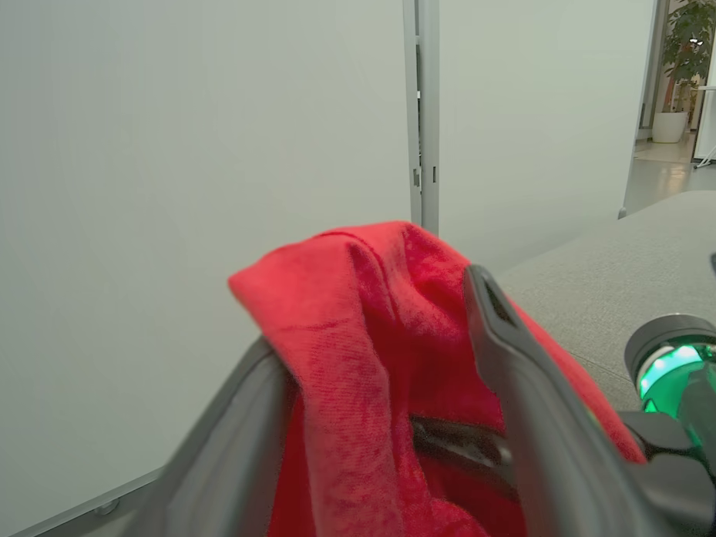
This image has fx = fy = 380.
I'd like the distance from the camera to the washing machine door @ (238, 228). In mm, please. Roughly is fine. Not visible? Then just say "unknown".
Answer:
unknown
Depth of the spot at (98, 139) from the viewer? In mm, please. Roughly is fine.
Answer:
~472mm
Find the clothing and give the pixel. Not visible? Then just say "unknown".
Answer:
(354, 313)
